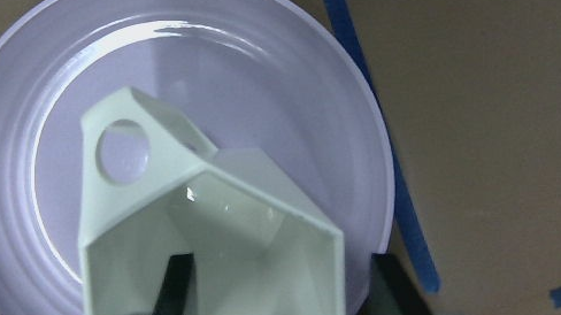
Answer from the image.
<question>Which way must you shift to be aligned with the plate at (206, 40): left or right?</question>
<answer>Left.</answer>
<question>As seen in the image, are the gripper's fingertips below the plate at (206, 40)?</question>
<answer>Yes.</answer>
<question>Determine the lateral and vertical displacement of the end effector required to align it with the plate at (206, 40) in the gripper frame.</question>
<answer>3.1 cm to the left and 6.9 cm up.</answer>
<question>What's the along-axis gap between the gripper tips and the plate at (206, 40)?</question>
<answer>About 9.7 cm.</answer>
